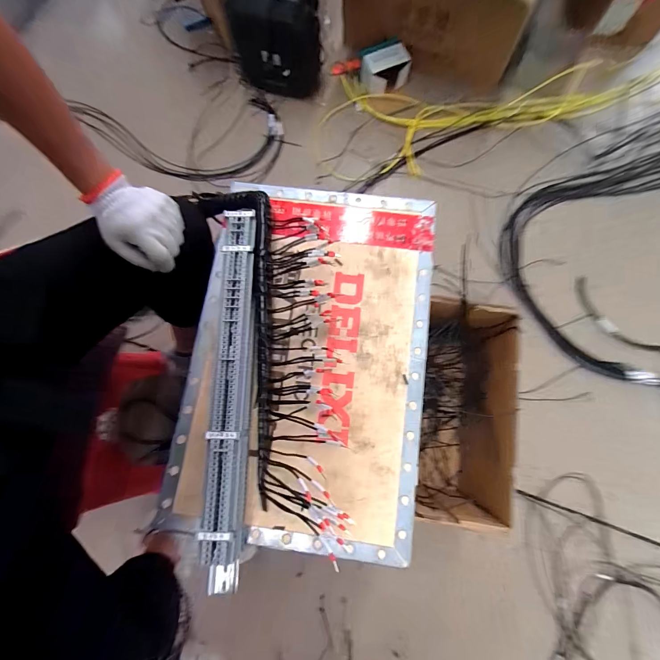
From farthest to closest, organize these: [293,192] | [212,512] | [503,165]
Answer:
1. [503,165]
2. [293,192]
3. [212,512]

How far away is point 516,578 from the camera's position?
0.747 metres

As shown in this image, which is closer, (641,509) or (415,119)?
(641,509)

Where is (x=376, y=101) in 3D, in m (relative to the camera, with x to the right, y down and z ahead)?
(0.143, -0.707, 1.018)

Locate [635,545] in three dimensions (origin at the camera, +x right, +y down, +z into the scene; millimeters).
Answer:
(703, 497, 756)

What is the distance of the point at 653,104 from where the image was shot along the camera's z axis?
1046 mm

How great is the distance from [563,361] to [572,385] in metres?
0.061

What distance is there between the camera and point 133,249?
1.366 feet

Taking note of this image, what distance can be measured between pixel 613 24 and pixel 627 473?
4.380ft

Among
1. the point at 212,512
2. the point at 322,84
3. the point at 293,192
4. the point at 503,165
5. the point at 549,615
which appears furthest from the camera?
the point at 322,84

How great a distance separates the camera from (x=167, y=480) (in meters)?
0.436

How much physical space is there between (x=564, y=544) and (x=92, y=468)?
1.010 meters

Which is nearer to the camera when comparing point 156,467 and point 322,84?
point 156,467

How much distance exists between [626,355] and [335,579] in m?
0.919

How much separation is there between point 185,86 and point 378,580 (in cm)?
162.2

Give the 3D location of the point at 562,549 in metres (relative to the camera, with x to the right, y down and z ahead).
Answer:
(0.532, 0.503, 0.753)

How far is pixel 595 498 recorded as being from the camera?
0.783m

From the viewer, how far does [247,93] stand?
1054mm

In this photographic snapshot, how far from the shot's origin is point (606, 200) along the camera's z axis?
973 millimetres

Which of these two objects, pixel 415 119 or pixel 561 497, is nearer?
pixel 561 497

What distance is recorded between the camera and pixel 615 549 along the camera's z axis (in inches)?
29.44

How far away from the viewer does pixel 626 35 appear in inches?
42.02

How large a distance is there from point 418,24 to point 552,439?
117.4 cm
